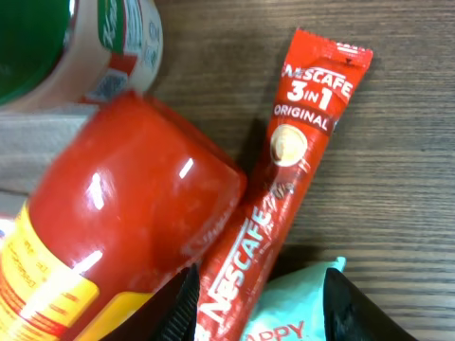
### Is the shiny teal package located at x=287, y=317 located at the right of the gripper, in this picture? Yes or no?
yes

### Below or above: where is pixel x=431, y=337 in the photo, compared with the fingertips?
Below.

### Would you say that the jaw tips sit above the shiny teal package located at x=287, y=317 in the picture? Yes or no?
Yes.

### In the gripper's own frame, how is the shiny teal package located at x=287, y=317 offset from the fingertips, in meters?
Right 0.011 meters, down 0.032 meters, forward 0.013 meters.

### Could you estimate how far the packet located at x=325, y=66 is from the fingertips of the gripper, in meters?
About 0.085 meters.

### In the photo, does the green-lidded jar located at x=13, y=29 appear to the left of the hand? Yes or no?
yes

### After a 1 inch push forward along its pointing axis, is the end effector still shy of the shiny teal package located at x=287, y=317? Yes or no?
no

